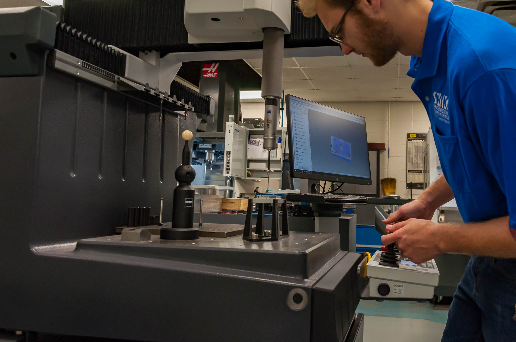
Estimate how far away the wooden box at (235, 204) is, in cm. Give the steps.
Edge pixels: (221, 203), (247, 204)
True size ≈ 15.7 cm
Apparent size = sqrt((247 - 221)^2 + (204 - 203)^2) = 26 px
Focal length ≈ 370 px
Depth = focal length * true size / apparent size = 370 * 15.7 / 26 = 223.4 cm
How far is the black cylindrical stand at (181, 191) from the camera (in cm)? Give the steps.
Edge pixels: (184, 130), (184, 239)
True size ≈ 20.6 cm
Apparent size = 239 - 130 = 109 px
Depth = focal length * true size / apparent size = 370 * 20.6 / 109 = 69.9 cm
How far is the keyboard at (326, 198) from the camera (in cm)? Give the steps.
Edge pixels: (286, 197), (367, 199)
True size ≈ 28.6 cm
Apparent size = sqrt((367 - 286)^2 + (199 - 197)^2) = 81 px
Depth = focal length * true size / apparent size = 370 * 28.6 / 81 = 130.6 cm
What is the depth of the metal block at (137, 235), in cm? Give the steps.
Edge pixels: (121, 234), (150, 235)
True size ≈ 5.1 cm
Apparent size = sqrt((150 - 121)^2 + (235 - 234)^2) = 29 px
Depth = focal length * true size / apparent size = 370 * 5.1 / 29 = 65.1 cm
